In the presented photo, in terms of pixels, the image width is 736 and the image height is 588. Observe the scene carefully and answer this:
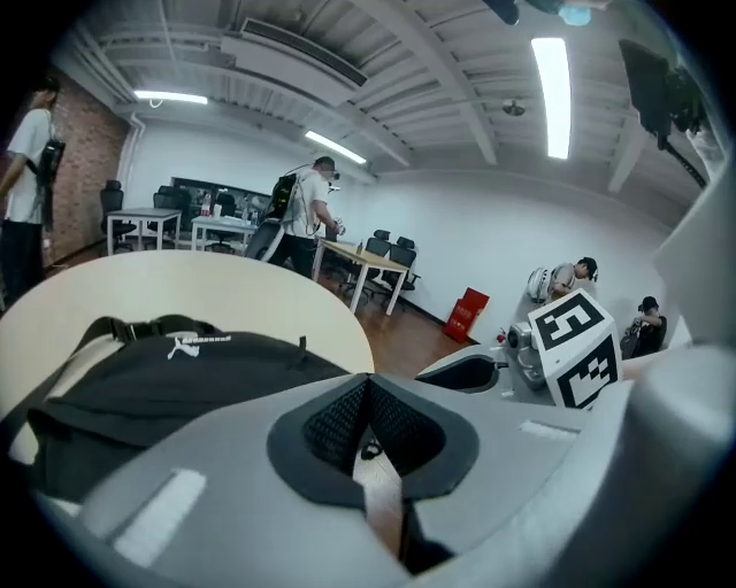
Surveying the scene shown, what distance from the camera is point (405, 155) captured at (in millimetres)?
2964

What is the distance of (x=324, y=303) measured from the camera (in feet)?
1.762

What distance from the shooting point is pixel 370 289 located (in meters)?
3.194

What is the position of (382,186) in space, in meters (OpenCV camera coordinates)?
(0.332, -2.560, 3.850)

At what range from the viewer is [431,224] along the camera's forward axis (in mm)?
2974

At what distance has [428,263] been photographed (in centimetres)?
306.6

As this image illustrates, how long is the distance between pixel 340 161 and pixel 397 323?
12.422ft

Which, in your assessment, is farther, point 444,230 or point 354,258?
point 444,230

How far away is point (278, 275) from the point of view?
25.53 inches

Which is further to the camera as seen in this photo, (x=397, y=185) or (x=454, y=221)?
(x=397, y=185)

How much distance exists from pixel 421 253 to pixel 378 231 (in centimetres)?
89.9

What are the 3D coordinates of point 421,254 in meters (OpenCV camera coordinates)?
(0.995, -0.697, 3.159)

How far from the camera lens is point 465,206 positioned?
2.484m

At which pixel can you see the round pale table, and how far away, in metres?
(229,287), 0.437 metres

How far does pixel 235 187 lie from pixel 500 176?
5.166 meters

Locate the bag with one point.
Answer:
(185, 371)

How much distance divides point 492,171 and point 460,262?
1568 mm

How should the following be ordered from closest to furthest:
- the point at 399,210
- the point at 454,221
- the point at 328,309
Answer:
the point at 328,309
the point at 454,221
the point at 399,210

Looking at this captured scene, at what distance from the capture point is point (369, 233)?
4162 millimetres
